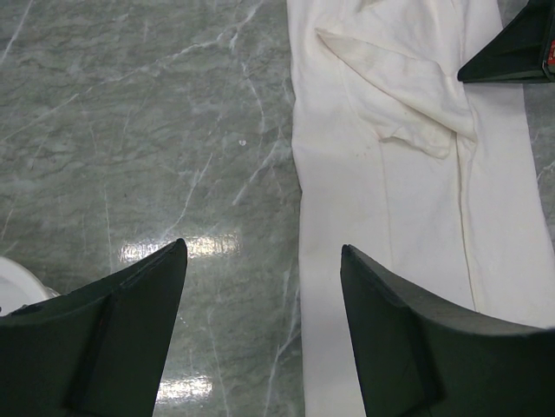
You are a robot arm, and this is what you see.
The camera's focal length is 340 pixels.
distance camera the surface at column 171, row 60
In cm, please.
Answer:
36.4
What depth does the camera see the surface at column 83, row 274 at in cm?
Answer:
31.4
Depth to the surface at column 426, row 294, please. In cm, please.
Answer:
9.2
How far is the surface at column 332, row 155 from where the picture was taken in cm?
Answer:
35.7
